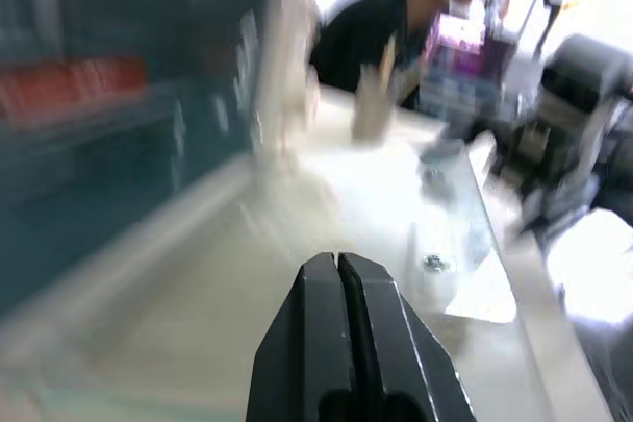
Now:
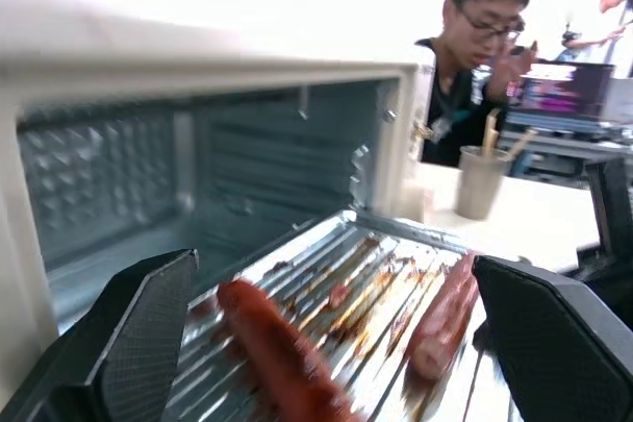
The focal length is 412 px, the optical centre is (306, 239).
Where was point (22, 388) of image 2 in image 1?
on the gripper
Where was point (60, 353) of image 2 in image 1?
on the gripper
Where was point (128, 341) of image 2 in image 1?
on the gripper
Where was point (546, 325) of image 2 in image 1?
on the gripper
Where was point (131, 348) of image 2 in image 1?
on the gripper
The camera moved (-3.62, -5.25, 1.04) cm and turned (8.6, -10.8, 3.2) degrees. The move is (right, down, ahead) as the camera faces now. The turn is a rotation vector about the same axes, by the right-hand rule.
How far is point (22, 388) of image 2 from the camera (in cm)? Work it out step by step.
Same point in image 1: it moves with the camera, so can't triangulate
Depth: about 5.8 cm
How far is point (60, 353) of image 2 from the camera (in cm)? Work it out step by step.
Same point in image 1: it moves with the camera, so can't triangulate
Depth: about 6.2 cm
